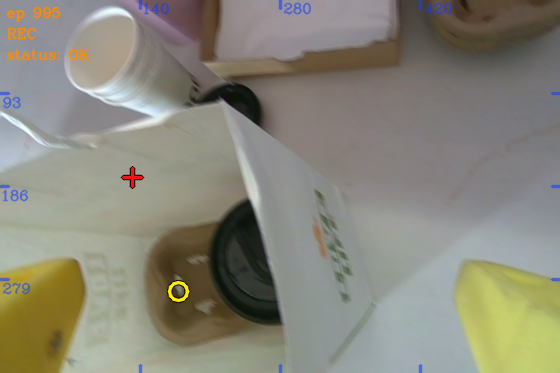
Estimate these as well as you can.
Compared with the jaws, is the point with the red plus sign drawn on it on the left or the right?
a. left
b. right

a

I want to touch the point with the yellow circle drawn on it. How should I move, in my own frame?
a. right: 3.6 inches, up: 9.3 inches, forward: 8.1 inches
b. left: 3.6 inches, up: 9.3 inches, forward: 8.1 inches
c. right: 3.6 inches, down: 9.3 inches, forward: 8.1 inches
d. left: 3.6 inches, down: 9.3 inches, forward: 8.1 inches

d

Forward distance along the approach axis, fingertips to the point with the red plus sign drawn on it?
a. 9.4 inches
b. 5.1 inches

b

